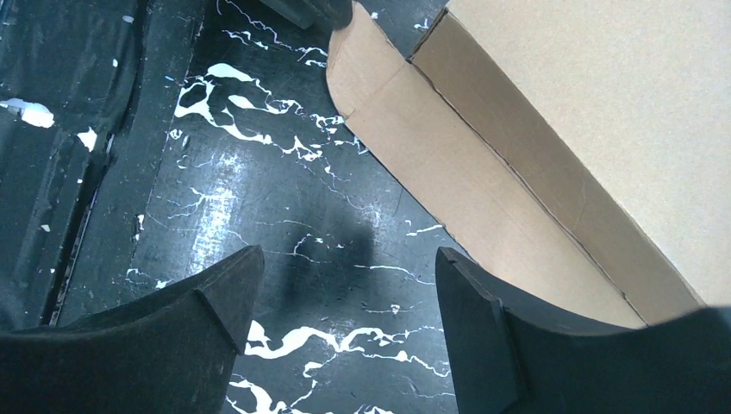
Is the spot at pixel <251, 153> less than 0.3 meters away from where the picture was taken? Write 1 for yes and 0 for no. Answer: 1
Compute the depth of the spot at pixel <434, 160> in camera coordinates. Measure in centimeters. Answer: The spot at pixel <434, 160> sits about 24.3 centimeters away.
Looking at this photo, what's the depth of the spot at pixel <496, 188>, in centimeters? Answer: It's roughly 25.0 centimeters from the lens.
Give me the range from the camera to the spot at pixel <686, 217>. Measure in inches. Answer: 7.8 inches from the camera.
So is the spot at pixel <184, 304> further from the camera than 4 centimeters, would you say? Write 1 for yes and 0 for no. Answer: 1
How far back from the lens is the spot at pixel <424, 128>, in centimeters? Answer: I'd estimate 24.2 centimeters.
